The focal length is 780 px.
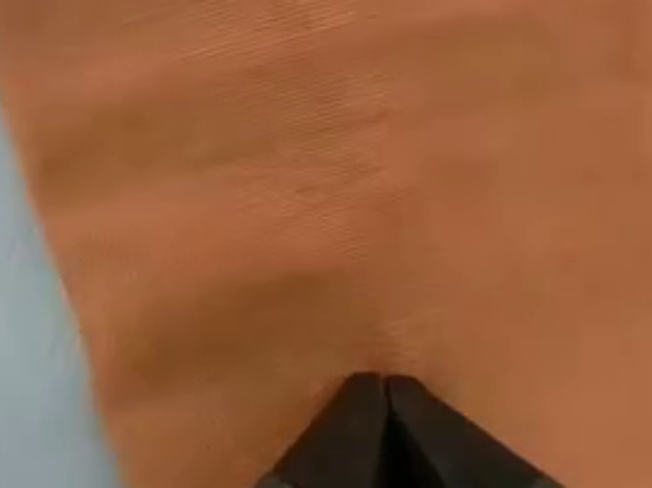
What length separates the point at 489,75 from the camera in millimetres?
111

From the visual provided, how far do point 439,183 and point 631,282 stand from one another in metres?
0.031

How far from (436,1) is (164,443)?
7.1 centimetres

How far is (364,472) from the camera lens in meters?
0.075

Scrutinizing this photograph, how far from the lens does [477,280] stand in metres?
0.109

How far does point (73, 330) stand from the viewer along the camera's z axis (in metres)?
0.102

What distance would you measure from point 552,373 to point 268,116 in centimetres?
5.3

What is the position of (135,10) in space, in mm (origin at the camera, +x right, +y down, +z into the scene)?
(-25, -31, 105)

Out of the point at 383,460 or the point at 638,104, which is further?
the point at 638,104

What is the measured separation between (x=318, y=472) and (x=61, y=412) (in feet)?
0.139

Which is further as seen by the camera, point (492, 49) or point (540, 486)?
point (492, 49)

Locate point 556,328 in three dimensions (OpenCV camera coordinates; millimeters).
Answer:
(32, 12, 110)

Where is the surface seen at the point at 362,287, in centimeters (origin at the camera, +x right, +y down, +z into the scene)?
(0.5, 0.6, 10.6)

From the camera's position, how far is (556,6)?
0.112 m

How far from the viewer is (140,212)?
0.340 feet

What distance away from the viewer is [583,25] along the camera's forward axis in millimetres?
113

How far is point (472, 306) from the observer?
0.108 meters

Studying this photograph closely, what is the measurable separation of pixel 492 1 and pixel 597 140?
0.98 inches

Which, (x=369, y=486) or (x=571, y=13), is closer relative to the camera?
(x=369, y=486)

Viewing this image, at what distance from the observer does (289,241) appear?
0.105 meters
